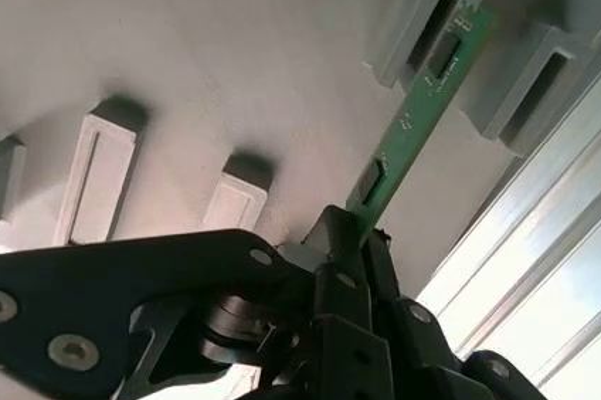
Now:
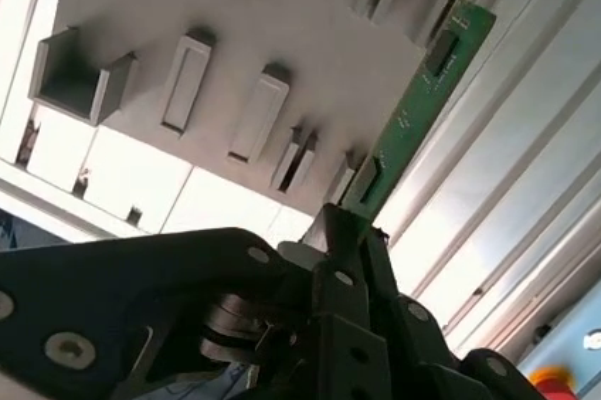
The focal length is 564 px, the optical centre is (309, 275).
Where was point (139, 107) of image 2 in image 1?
[33, 216]
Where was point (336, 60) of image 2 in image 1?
[346, 147]
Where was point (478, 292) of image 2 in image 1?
out of view
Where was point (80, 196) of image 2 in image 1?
out of view
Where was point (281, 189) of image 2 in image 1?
hidden
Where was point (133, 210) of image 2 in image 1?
hidden
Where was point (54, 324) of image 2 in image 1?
on the gripper
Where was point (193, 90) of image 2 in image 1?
[114, 194]
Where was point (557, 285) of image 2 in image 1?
out of view
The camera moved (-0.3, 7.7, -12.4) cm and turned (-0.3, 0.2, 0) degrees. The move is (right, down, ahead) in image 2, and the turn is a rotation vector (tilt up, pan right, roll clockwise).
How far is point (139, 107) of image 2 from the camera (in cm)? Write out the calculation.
In image 1: (33, 216)
Lens distortion: small
With the camera's turn undone = (33, 216) rotated by (0.3, -0.2, 0) degrees = (30, 213)
Shift in x = 30 − 139 = -109 px
Pixels from centre = 30 − 309 = -279 px
Depth = (focal length × move right − pixels from centre × move ahead) ÷ shift = (564 × (-0.3) − (-279) × (-12.4)) ÷ (-109) = (-169.2 − 3459.6) ÷ (-109) = -3628.8 ÷ (-109) = 33.3 cm
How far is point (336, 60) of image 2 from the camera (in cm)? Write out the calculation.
In image 1: (346, 147)
Lens distortion: small
With the camera's turn undone = (346, 147) rotated by (0.3, -0.2, 0) degrees = (344, 144)
Shift in y = 144 − 60 = 84 px
Pixels from centre = 144 − 275 = -131 px
Depth = (focal length × move down − pixels from centre × move ahead) ÷ shift = (564 × 7.7 − (-131) × (-12.4)) ÷ 84 = (4342.8 − 1624.4) ÷ 84 = 2718.4 ÷ 84 = 32.4 cm
